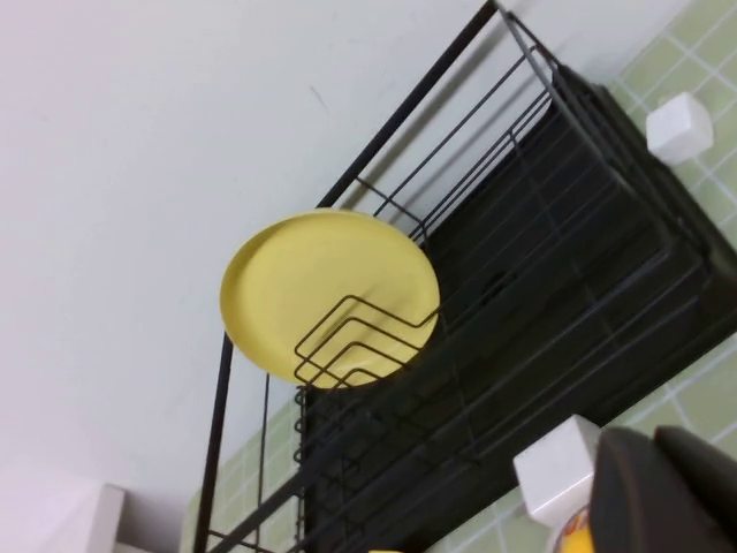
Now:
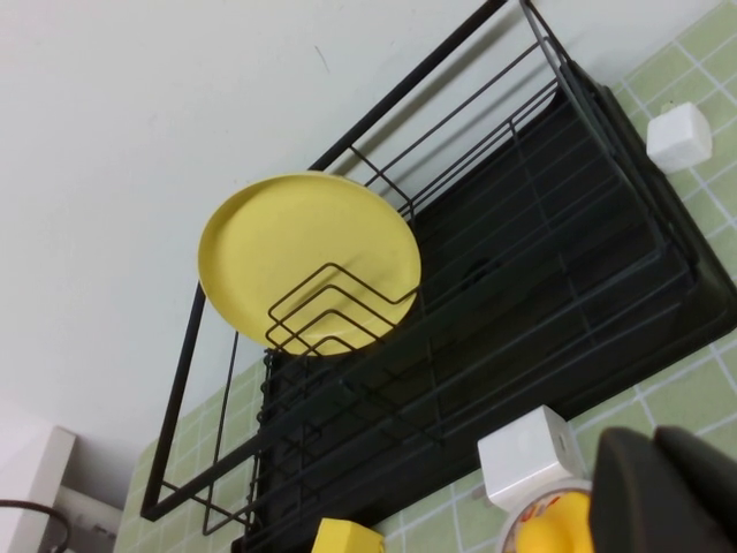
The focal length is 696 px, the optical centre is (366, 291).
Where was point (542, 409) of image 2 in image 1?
[574, 419]
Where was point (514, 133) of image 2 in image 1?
[515, 143]
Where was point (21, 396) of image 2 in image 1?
[68, 459]
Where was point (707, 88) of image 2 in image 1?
[702, 75]
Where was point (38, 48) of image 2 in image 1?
[45, 124]
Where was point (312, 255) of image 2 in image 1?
[331, 289]
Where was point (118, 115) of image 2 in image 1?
[128, 177]
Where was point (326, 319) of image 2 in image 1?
[351, 351]
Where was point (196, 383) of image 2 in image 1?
[234, 426]
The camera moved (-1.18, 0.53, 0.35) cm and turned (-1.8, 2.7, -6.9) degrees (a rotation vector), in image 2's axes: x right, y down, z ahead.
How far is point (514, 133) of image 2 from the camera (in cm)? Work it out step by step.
Same point in image 1: (515, 143)
Lens distortion: small
With the camera's turn undone = (515, 143) rotated by (1.8, -2.7, 6.9) degrees = (500, 139)
Shift in x = 500 - 514 = -14 px
Pixels from centre = 500 - 366 = 134 px
Depth = (focal length * move right - pixels from centre * move ahead) / shift = (696 * (-1.18) - 134 * 0.35) / (-14) = (-821.28 - 46.9) / (-14) = -868.18 / (-14) = 62.0 cm
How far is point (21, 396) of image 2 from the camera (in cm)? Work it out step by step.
Same point in image 1: (68, 459)
Lens distortion: small
With the camera's turn undone = (68, 459) rotated by (1.8, -2.7, 6.9) degrees = (13, 400)
Shift in x = 13 - 21 = -8 px, too small to triangulate
Depth ≈ 90.8 cm
